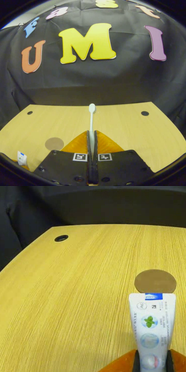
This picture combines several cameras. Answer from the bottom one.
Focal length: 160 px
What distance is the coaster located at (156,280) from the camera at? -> 12.5 inches
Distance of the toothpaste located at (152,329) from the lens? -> 4.5 inches
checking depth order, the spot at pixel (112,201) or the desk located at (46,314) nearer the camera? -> the desk located at (46,314)
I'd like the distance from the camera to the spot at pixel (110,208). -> 22.0 inches
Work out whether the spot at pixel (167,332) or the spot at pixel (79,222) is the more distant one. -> the spot at pixel (79,222)
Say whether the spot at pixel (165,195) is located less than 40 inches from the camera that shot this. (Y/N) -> Y
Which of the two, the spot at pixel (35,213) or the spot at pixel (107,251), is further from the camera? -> the spot at pixel (35,213)
